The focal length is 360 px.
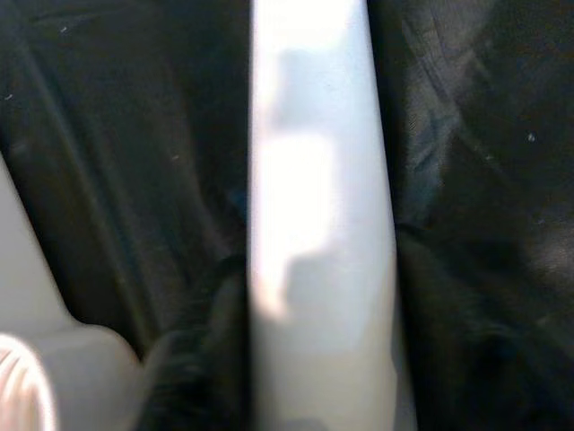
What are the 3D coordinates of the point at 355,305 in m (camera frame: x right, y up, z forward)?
(0.014, -0.019, 0.073)

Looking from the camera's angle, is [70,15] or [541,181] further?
[70,15]

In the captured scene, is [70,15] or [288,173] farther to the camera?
[70,15]

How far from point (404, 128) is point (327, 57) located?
0.093 ft

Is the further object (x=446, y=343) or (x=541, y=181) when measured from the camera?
(x=541, y=181)

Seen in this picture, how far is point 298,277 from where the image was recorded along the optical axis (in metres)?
0.08

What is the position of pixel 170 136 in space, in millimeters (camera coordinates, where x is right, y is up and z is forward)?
(-36, 23, 112)

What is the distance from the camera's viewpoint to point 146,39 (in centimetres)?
11.5

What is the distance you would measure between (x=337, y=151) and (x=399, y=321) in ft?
0.13

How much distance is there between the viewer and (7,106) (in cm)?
12.9

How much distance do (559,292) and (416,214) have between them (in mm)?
38

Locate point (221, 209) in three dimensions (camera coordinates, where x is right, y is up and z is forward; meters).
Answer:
(-0.019, 0.001, 0.106)

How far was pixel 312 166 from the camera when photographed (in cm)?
8.3

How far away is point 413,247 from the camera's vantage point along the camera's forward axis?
0.08 metres

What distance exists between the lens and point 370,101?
0.09 metres

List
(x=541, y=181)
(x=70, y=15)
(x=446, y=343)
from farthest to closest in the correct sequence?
(x=70, y=15), (x=541, y=181), (x=446, y=343)

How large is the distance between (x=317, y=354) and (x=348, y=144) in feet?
0.15

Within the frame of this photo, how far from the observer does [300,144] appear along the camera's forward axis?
0.278ft

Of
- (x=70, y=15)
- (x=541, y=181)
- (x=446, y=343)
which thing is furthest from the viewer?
(x=70, y=15)

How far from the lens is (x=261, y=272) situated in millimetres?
79

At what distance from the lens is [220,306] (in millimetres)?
73

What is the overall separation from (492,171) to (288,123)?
5.4 cm

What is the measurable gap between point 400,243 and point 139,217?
77mm
